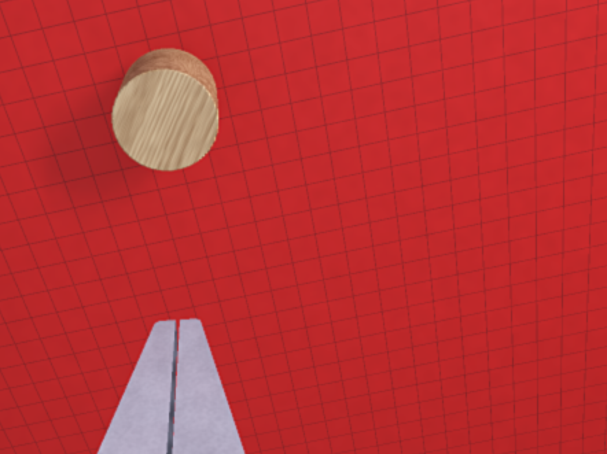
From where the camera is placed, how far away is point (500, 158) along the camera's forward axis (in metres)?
0.41

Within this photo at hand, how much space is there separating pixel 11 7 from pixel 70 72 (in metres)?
0.04

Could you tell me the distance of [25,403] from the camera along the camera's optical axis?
0.45 metres

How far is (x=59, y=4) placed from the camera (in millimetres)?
330

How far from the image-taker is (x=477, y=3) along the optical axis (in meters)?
0.36

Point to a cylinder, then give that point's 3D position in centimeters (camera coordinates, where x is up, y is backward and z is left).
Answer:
(166, 110), at (5.7, -31.8, 6.7)

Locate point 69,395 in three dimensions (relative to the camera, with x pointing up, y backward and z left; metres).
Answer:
(-0.117, -0.447, 0.161)

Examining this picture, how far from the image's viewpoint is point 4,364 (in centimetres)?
42.8

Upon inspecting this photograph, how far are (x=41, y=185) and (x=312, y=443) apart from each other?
0.893 ft

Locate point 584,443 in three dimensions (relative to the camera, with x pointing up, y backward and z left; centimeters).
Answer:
(-16.6, -53.1, -21.4)

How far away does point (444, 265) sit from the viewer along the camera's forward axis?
1.435 feet

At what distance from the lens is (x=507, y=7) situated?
1.196 feet

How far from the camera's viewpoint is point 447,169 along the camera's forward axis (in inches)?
15.95
